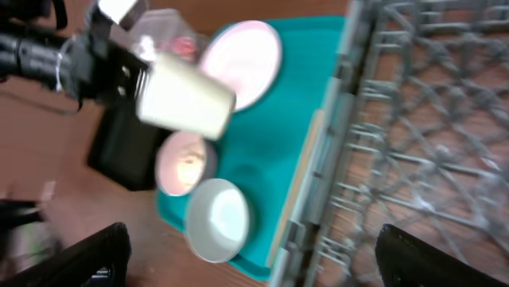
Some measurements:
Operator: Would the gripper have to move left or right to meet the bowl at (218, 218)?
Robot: left
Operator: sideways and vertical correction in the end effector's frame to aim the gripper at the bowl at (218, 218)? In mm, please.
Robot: left: 59 mm; down: 227 mm
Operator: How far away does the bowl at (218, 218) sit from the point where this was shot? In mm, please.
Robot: 435 mm
